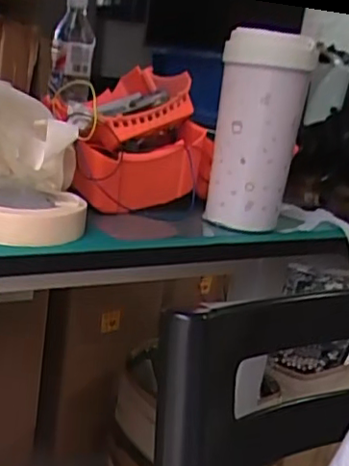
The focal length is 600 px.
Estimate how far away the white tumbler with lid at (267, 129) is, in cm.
57.3
